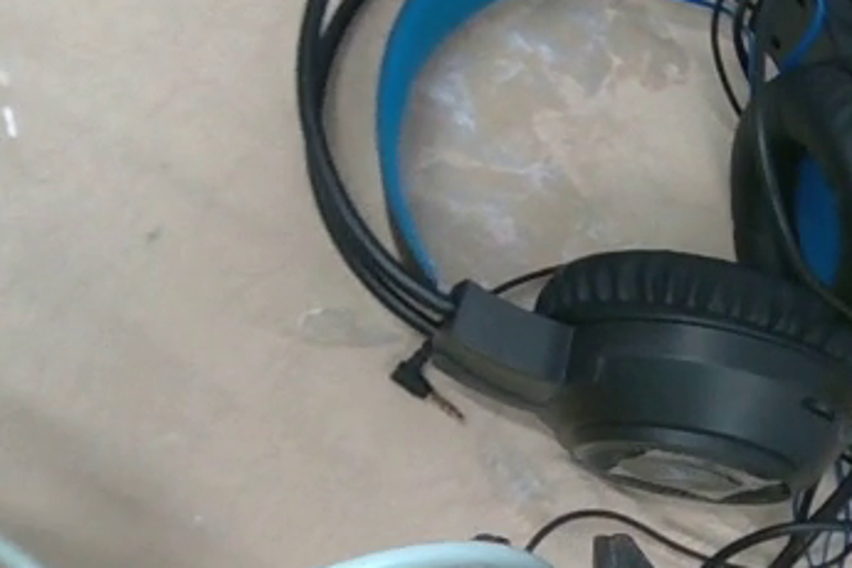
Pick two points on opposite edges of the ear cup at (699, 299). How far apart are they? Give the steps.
Physical span ≈ 8.5 cm
Opposite edges: (553, 277), (845, 322)
Span in the image = √((845 - 553)² + (322 - 277)²) = 295 px
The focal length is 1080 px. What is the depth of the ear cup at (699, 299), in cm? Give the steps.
Depth = focal length × physical span / span in the image = 1080 × 8.5 / 295 = 31.1 cm
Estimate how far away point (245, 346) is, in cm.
34.7
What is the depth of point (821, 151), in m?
0.312
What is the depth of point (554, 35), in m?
0.377
